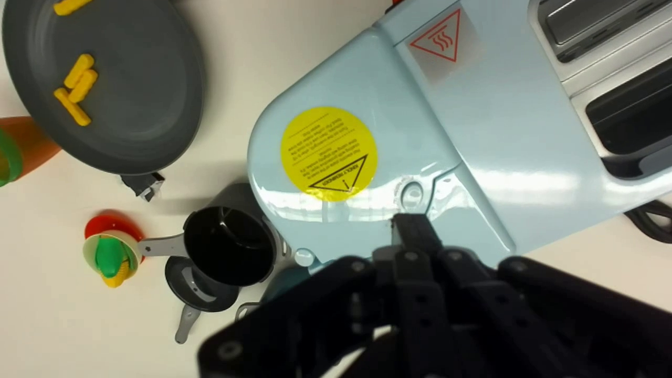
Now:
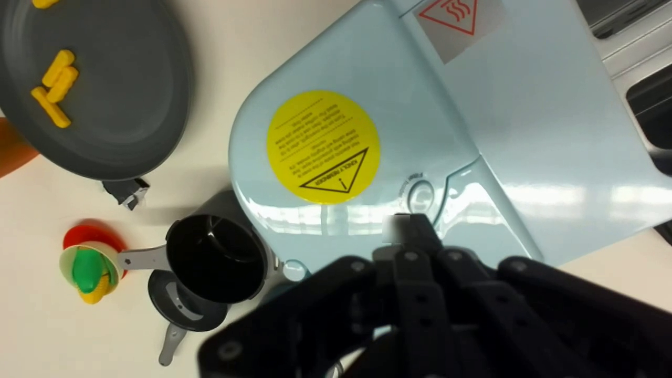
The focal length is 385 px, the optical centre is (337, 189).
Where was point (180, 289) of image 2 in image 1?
[196, 273]
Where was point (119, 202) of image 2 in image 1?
[137, 194]
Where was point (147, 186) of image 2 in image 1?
[162, 179]
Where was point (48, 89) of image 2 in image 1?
[70, 90]
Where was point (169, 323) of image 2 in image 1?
[184, 304]
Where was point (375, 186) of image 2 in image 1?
[373, 186]
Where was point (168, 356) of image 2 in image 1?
[184, 334]
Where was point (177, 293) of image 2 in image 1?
[192, 277]
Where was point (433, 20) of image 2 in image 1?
[422, 49]
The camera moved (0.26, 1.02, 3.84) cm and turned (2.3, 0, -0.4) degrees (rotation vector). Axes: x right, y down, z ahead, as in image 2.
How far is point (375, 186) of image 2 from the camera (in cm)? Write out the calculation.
Same point in image 1: (373, 186)
Lens distortion: small
With the camera's turn undone = (373, 186) rotated by (-2.3, 0, 0.4) degrees = (373, 202)
Shift in y = 202 − 186 = 16 px
Pixels from centre = 202 − 189 = 13 px
Depth = (focal length × move down − pixels from centre × move ahead) ÷ shift = (385 × 1.02 − 13 × 3.84) ÷ 16 = (392.7 − 49.92) ÷ 16 = 342.78 ÷ 16 = 21.4 cm
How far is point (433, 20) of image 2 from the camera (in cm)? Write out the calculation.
Same point in image 1: (422, 49)
Lens distortion: small
With the camera's turn undone = (422, 49) rotated by (-2.3, 0, 0.4) degrees = (422, 67)
Shift in y = 67 − 20 = 47 px
Pixels from centre = 67 − 189 = -122 px
Depth = (focal length × move down − pixels from centre × move ahead) ÷ shift = (385 × 1.02 − (-122) × 3.84) ÷ 47 = (392.7 − (-468.48)) ÷ 47 = 861.18 ÷ 47 = 18.3 cm
